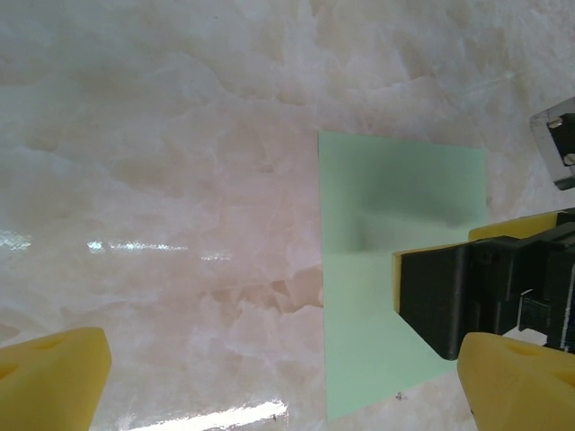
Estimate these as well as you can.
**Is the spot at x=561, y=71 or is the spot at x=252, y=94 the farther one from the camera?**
the spot at x=561, y=71

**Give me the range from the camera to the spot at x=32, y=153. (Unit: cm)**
14.9 cm

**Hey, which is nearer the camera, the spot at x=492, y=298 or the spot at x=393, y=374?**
the spot at x=492, y=298

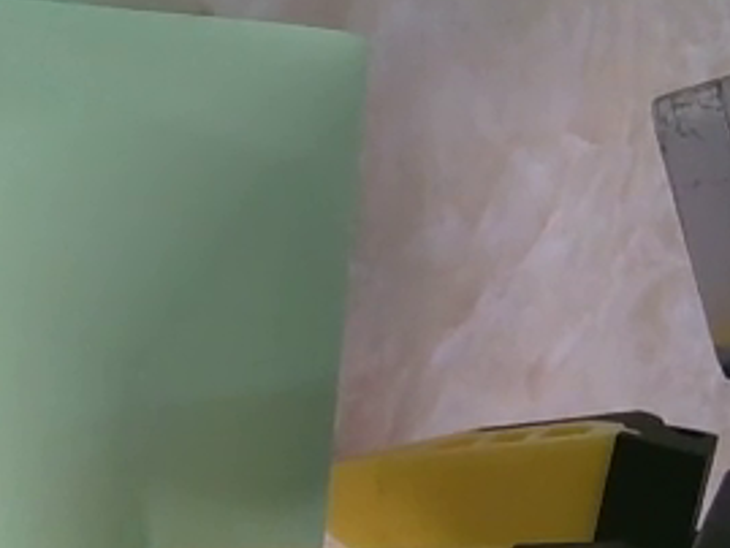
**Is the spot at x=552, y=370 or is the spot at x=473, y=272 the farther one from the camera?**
the spot at x=552, y=370

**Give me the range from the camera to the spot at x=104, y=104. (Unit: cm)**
16.8 cm

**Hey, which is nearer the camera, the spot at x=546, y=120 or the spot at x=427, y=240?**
the spot at x=427, y=240

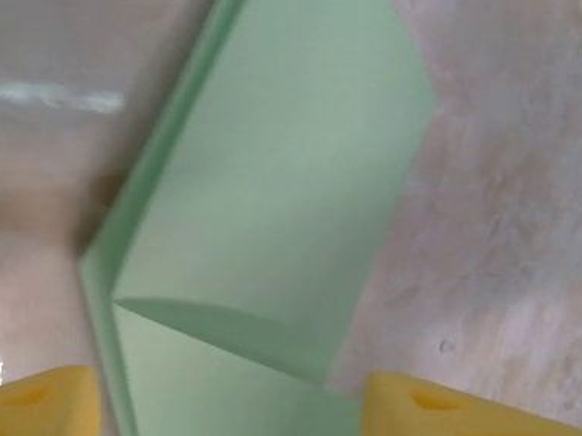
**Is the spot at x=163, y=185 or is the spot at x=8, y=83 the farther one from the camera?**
the spot at x=163, y=185

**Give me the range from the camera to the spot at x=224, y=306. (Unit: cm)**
15.5 cm

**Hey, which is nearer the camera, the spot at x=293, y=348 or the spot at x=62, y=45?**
the spot at x=62, y=45

